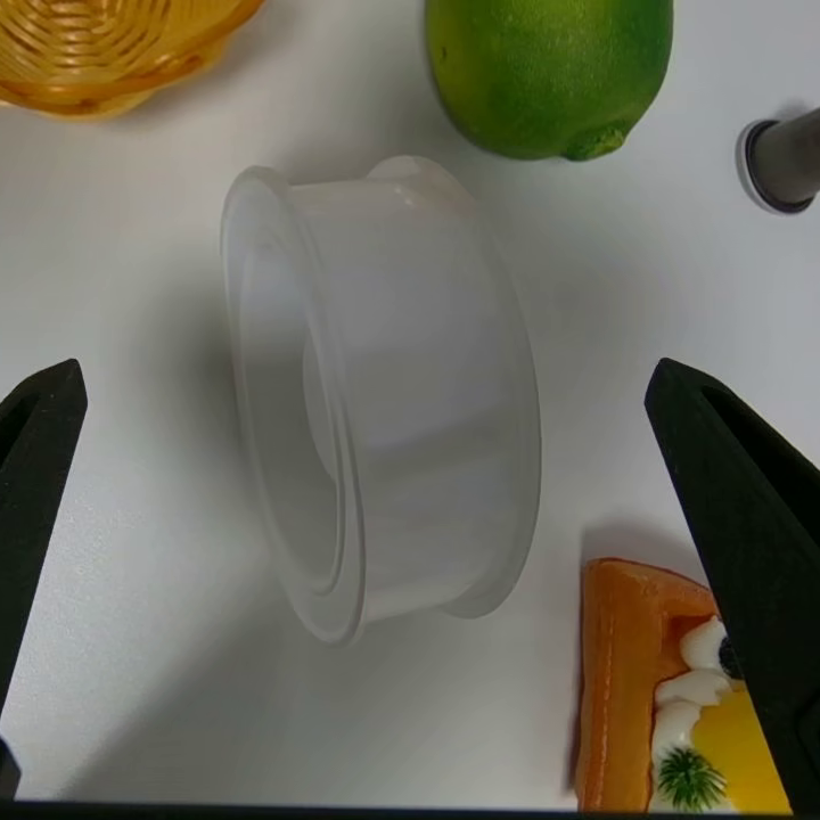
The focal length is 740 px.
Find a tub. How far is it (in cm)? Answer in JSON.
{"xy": [379, 399], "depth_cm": 12.4}
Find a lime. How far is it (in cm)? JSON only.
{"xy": [551, 70], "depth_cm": 19.0}
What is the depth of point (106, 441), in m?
0.212
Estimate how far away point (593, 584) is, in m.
0.238
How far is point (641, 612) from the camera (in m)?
0.217
